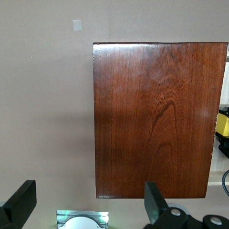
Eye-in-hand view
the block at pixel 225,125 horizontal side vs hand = Right
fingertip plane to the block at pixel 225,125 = 26cm
